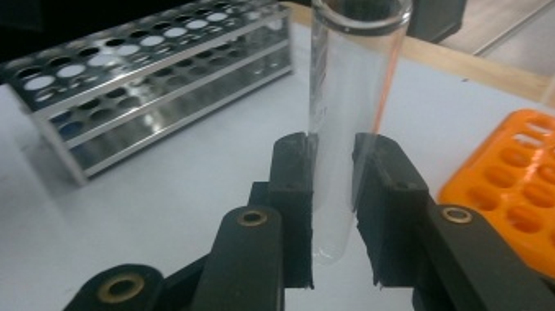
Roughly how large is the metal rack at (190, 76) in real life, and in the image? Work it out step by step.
Real size ≈ 23.4 cm
Edge pixels: (38, 125), (288, 42)
Size in the image = √((288 - 38)² + (125 - 42)²) = 263 px
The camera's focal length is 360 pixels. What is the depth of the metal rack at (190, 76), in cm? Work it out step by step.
Depth = focal length × real size / size in the image = 360 × 23.4 / 263 = 32.0 cm
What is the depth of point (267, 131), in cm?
32.9
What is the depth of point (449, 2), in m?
1.711
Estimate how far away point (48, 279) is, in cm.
22.6
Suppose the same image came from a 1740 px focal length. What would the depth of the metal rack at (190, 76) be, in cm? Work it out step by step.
Depth = focal length × real size / size in the image = 1740 × 23.4 / 263 = 154.8 cm
